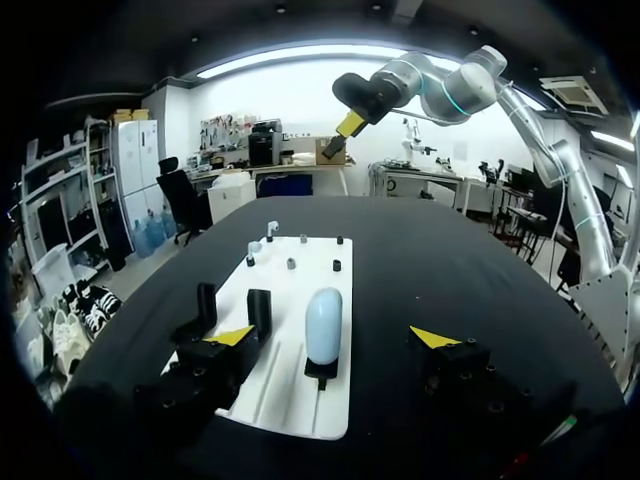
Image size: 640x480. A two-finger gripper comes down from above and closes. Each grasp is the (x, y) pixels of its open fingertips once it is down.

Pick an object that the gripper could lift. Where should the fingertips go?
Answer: [[292, 340], [356, 343]]

